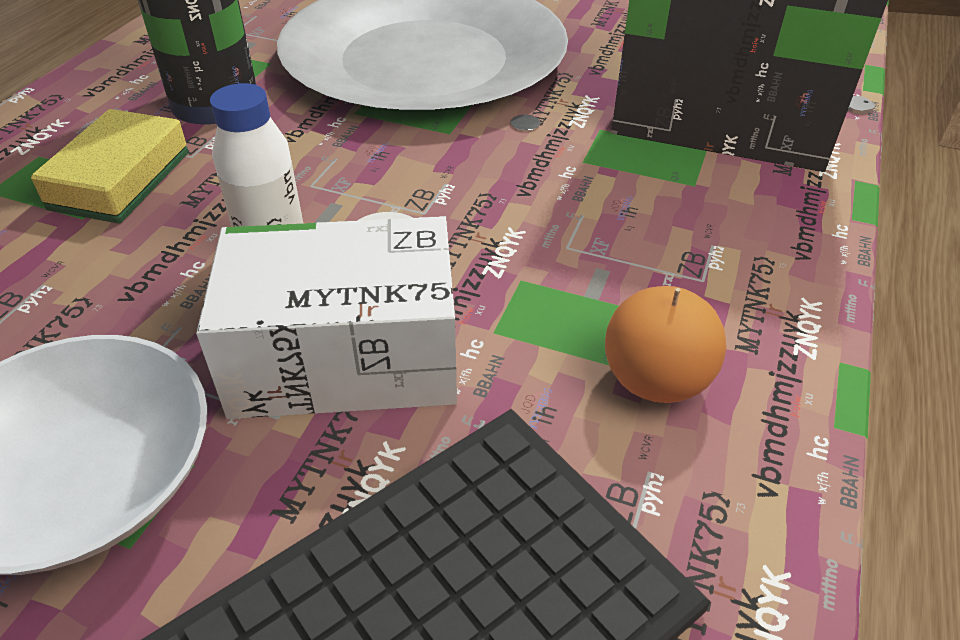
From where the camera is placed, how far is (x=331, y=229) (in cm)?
42.1

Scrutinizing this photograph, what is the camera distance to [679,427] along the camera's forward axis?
410 millimetres

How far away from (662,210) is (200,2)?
0.353 meters

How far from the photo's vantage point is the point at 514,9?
0.732 metres

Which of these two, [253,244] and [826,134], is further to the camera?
[826,134]

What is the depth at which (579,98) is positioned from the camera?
2.128ft

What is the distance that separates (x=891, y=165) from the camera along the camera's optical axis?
7.355 ft

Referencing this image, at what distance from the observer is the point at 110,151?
53.9cm

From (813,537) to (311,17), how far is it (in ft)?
1.946

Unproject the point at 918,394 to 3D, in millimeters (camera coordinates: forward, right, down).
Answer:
(1644, 908, 154)

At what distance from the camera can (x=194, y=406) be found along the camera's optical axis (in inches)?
15.26

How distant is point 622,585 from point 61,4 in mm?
3377

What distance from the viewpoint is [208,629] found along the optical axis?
0.316 meters

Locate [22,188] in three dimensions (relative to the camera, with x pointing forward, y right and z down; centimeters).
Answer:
(55.7, -32.1, -9.2)

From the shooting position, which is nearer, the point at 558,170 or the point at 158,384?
the point at 158,384

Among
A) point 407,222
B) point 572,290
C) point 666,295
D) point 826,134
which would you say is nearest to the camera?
point 666,295

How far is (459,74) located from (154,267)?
307 millimetres
